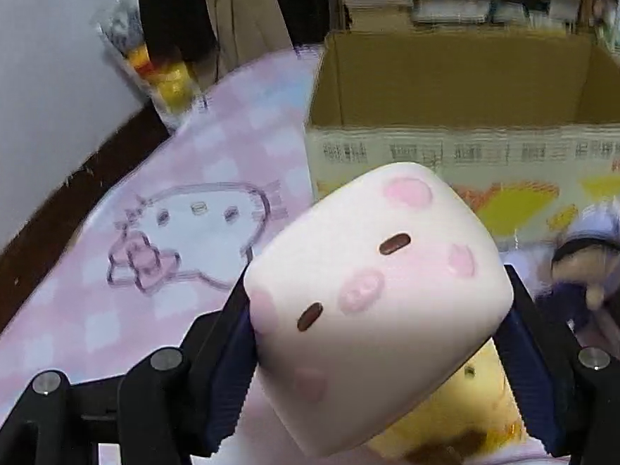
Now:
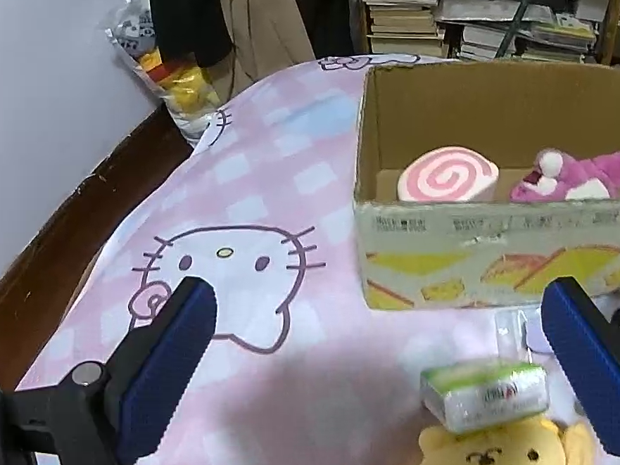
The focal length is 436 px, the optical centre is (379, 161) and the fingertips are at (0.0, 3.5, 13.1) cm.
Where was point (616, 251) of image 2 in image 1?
[553, 192]
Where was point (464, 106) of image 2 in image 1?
[416, 71]
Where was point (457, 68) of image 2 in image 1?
[412, 37]
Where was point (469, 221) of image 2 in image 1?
[404, 149]
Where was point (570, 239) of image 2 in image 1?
[504, 176]
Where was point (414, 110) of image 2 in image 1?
[372, 70]
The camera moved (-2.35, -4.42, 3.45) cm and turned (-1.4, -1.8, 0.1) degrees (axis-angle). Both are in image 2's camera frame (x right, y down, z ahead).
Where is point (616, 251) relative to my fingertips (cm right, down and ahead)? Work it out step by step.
Same point in image 1: (553, 192)
Lens distortion: too large to triangulate
Depth: about 23.9 cm
Right of the camera: about 14.8 cm
Down from the camera: about 5.6 cm
From the fingertips = (right, down, depth) - fingertips = (14.8, 5.6, 23.9) - (0.0, 3.5, 13.1) = (14.8, 2.1, 10.8) cm
Between the fingers? no
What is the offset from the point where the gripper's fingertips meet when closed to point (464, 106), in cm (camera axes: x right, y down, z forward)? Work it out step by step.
Same point in image 1: (416, 71)
Lens distortion: small
Corrected for the turn = (416, 71) rotated by (1.4, 1.8, -0.1) degrees = (430, 59)
Disparity in y = 59 - 106 = -47 px
Pixels from centre = 59 - 161 = -102 px
Depth = (focal length * move down - pixels from centre * move ahead) / disparity = (436 * (-4.42) - (-102) * 3.45) / (-47) = (-1927.12 - (-351.9)) / (-47) = -1575.22 / (-47) = 33.5 cm
Right of the camera = (x - centre x) * depth / focal length = (464 - 379) * 33.5 / 436 = 6.5 cm
Down from the camera = (y - centre y) * depth / focal length = (106 - 161) * 33.5 / 436 = -4.2 cm
From the fingertips = (right, down, depth) - fingertips = (6.5, -4.2, 33.5) - (0.0, 3.5, 13.1) = (6.5, -7.7, 20.4) cm
Between the fingers? no
